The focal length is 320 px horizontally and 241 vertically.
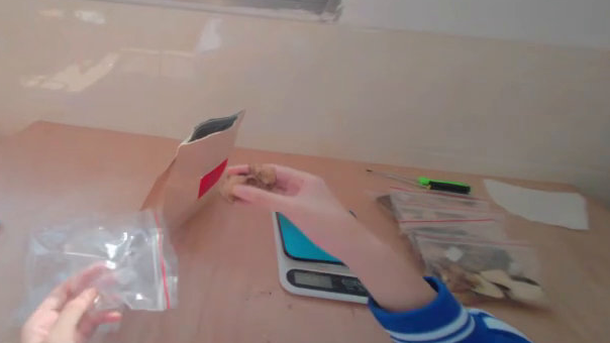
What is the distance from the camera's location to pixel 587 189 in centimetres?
89.6

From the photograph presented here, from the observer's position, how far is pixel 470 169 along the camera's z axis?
865 mm

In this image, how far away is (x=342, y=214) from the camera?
0.314 meters

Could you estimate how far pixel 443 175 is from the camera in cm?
83.7

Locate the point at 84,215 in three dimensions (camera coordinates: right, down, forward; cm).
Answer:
(-32.3, 9.5, 43.0)

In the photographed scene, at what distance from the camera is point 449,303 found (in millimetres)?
311

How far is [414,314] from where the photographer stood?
0.302m

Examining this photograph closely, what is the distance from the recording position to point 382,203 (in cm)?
67.3

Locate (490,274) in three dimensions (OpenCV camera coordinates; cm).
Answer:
(22.3, 16.9, 56.7)

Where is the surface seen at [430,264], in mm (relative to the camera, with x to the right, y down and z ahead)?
(150, 157, 546)

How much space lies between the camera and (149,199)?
424mm

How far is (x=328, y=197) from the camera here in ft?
1.049

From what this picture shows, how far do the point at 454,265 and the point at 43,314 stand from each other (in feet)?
1.649
